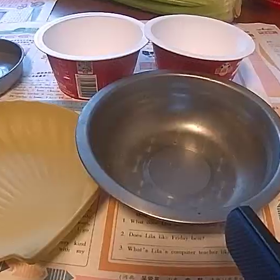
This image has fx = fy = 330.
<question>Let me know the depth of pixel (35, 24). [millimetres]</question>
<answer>around 433 mm</answer>
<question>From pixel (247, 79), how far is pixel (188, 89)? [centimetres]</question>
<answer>around 11.2 cm</answer>
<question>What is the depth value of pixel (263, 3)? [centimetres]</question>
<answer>around 52.6 cm</answer>
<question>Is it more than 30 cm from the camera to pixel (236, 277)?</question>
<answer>no</answer>
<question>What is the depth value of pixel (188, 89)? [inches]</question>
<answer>around 10.4 in</answer>
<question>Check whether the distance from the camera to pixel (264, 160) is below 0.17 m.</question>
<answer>no</answer>
